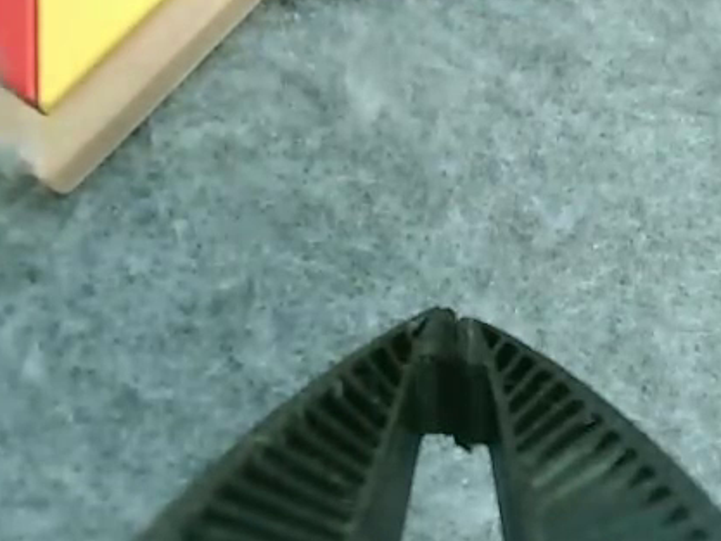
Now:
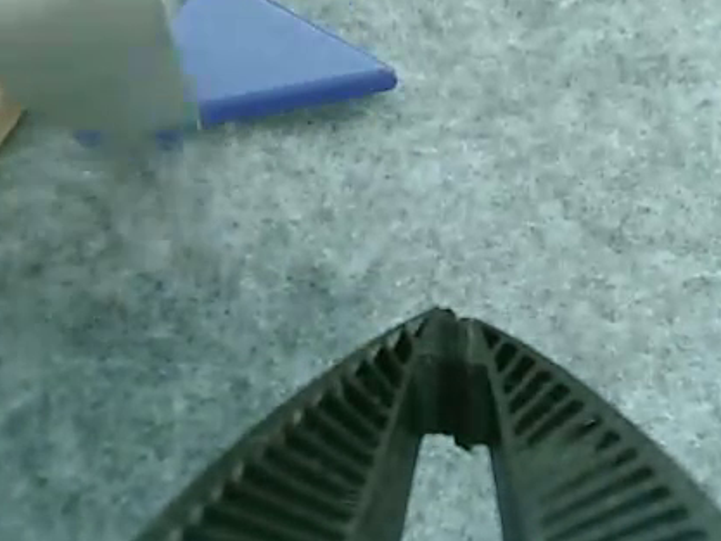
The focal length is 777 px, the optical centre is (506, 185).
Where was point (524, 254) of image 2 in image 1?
out of view
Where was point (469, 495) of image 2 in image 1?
hidden
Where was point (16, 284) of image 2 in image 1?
[234, 168]
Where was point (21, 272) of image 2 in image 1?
[240, 157]
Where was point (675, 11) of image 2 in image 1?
out of view
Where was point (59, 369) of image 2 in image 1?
[264, 259]
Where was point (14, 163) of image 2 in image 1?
[247, 49]
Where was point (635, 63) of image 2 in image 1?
out of view
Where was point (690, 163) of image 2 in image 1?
out of view
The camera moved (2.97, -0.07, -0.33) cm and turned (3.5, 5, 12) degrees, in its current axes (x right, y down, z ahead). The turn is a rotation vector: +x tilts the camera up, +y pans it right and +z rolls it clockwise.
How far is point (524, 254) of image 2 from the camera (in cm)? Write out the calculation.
Match in image 1: out of view, so can't triangulate
Depth: about 16.9 cm
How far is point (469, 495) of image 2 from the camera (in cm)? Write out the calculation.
Match in image 1: hidden, so can't triangulate
Depth: about 15.0 cm
